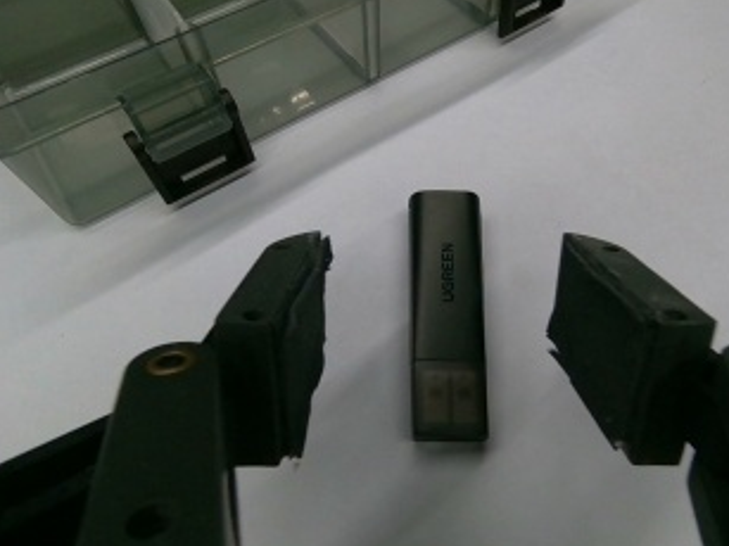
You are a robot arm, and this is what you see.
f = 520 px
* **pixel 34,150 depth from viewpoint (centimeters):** 11.7
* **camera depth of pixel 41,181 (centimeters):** 12.6
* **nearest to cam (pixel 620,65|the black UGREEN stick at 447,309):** black UGREEN stick at 447,309
